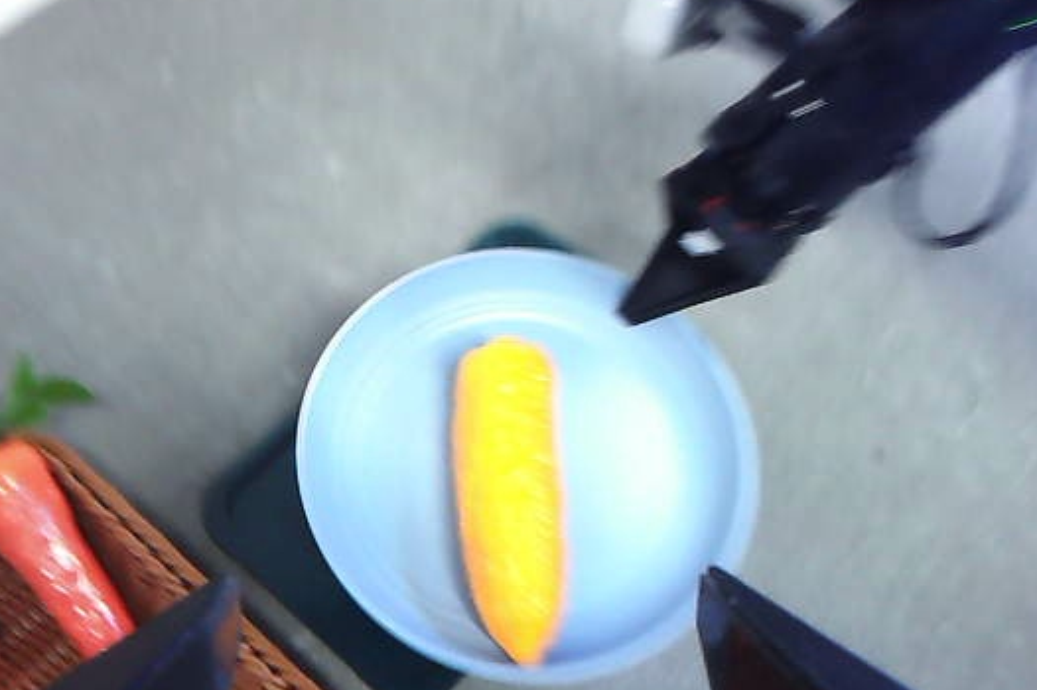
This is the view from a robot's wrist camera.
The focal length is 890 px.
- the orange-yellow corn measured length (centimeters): 15.0
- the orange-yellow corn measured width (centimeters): 5.0
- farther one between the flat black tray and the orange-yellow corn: flat black tray
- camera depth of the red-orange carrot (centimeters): 40.1
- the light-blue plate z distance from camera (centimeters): 45.1
